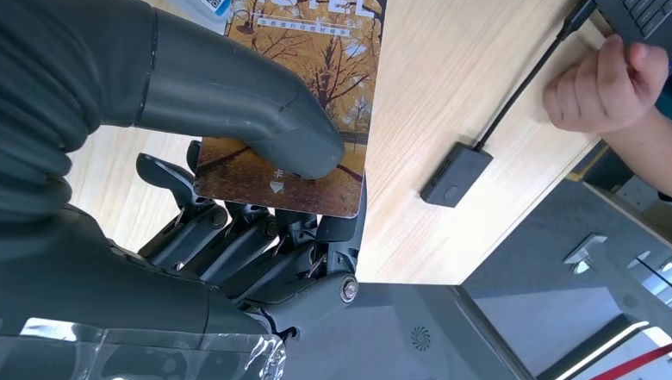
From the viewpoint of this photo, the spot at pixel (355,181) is 0.13 meters away.
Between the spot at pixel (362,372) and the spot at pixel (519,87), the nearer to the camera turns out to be the spot at pixel (519,87).
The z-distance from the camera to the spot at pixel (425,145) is 0.35 meters.
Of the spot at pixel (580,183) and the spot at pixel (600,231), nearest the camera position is the spot at pixel (580,183).
